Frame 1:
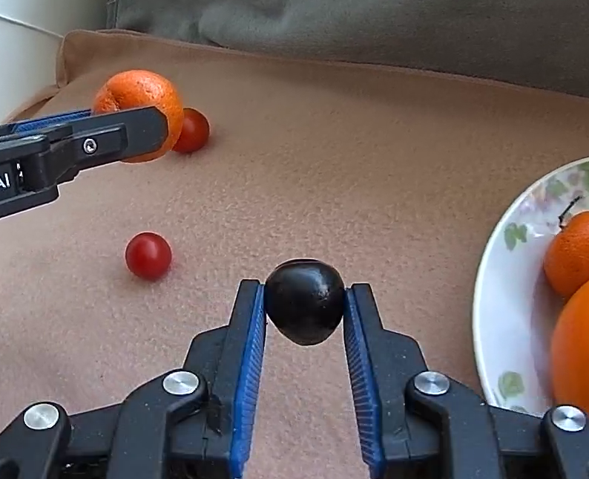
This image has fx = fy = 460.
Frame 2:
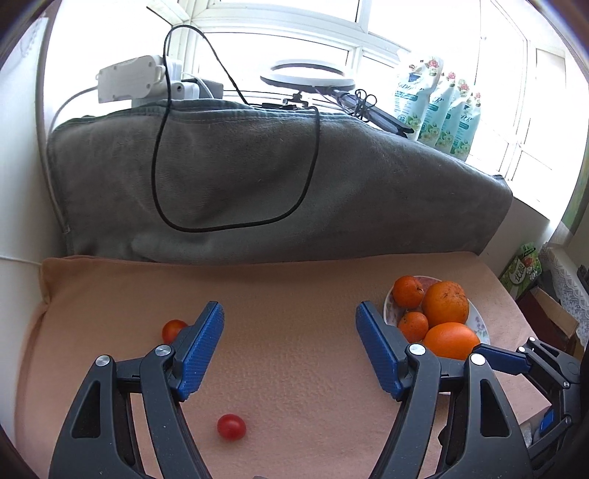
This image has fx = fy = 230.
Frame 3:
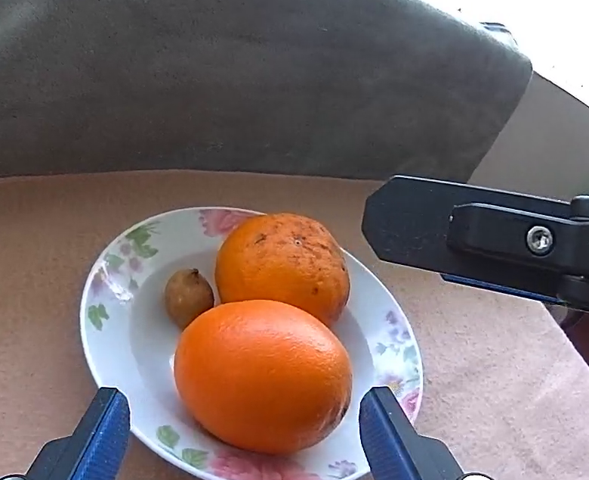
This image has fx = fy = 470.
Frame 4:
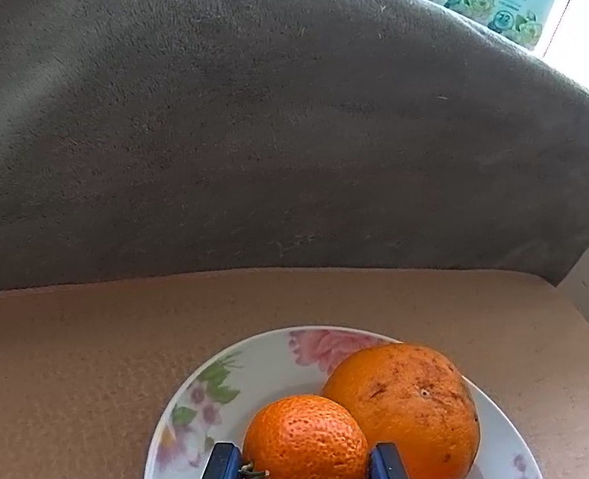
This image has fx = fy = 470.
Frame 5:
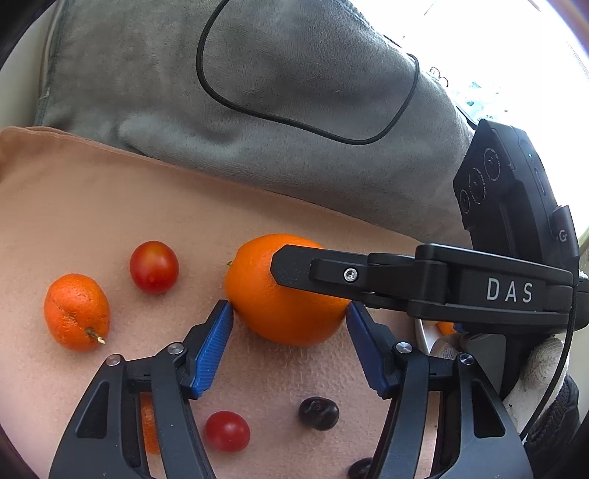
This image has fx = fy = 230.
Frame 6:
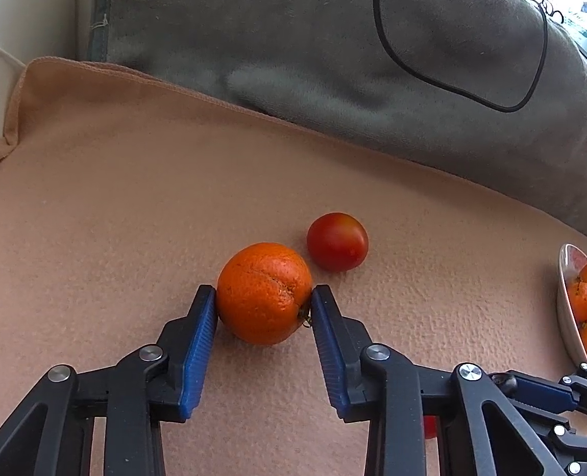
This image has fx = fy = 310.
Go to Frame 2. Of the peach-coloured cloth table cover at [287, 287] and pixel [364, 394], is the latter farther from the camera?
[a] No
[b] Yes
[a]
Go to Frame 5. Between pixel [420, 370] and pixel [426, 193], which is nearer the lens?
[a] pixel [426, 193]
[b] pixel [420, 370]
[b]
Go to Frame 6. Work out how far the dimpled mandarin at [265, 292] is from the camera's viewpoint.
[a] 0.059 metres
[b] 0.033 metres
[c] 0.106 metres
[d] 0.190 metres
[c]
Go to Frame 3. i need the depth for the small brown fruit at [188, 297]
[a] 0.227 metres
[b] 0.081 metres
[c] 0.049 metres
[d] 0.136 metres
[a]
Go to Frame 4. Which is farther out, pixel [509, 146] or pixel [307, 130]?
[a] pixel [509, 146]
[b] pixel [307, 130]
[a]
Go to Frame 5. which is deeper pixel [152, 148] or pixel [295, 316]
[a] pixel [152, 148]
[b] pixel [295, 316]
[a]
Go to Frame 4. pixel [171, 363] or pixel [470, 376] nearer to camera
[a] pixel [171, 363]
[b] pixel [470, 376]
[a]
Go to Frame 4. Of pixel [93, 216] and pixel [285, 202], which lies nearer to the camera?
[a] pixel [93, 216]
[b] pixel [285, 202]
[a]
